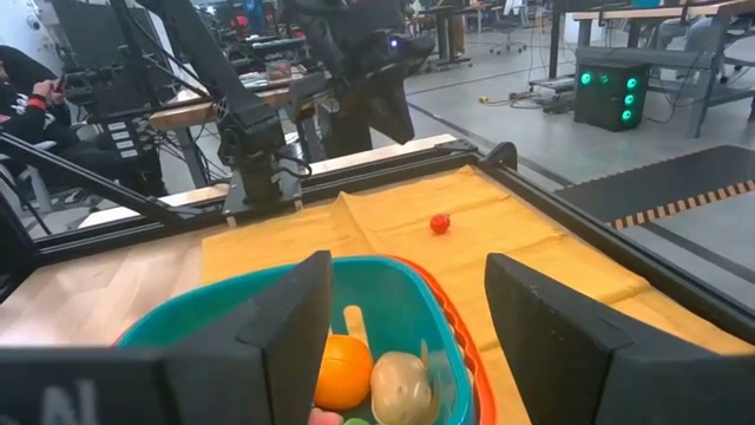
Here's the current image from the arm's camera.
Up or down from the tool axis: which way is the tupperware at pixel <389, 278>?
Move the gripper down.
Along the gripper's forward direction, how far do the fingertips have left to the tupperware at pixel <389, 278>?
The tupperware at pixel <389, 278> is 15.9 cm ahead.
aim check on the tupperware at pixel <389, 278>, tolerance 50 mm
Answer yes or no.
No.
